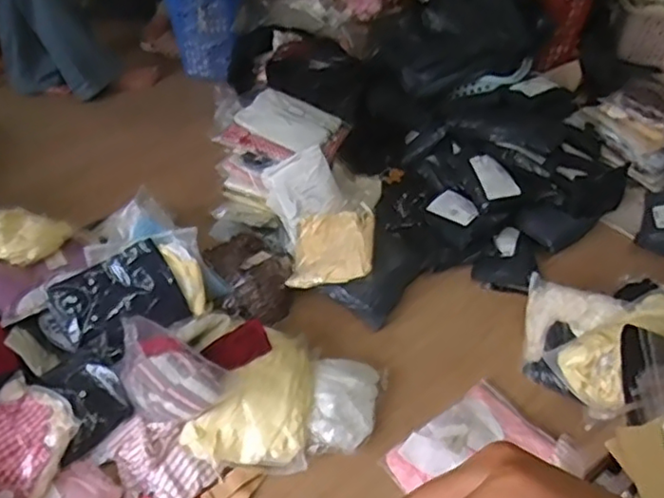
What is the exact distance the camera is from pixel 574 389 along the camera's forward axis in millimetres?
1274

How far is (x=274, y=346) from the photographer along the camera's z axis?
4.416 feet

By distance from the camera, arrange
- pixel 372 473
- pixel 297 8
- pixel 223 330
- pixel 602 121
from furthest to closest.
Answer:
pixel 297 8 → pixel 602 121 → pixel 223 330 → pixel 372 473

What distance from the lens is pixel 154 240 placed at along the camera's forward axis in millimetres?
1456

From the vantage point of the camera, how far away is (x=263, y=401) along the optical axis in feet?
4.118

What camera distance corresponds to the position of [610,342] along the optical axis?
126.1cm

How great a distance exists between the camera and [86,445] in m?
1.271

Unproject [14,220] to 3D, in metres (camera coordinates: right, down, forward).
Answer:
(-0.756, -0.069, 1.477)

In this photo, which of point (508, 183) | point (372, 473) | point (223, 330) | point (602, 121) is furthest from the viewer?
point (602, 121)

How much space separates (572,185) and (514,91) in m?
0.391

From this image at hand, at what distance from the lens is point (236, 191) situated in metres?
1.745

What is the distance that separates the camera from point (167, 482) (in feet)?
3.954

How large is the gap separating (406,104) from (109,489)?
4.681ft

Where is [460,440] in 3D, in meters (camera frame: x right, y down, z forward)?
(0.257, 0.383, 1.242)

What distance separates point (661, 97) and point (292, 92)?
44.76 inches

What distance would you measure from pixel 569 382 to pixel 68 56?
6.397 ft

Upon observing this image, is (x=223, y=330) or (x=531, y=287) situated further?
(x=531, y=287)

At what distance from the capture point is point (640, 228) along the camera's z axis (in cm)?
176.9

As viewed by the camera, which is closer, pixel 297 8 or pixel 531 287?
pixel 531 287

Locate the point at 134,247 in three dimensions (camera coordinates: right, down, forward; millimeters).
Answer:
(-462, -3, 1451)

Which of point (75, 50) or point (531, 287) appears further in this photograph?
point (75, 50)

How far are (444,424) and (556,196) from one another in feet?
2.783

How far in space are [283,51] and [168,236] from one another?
0.964 meters
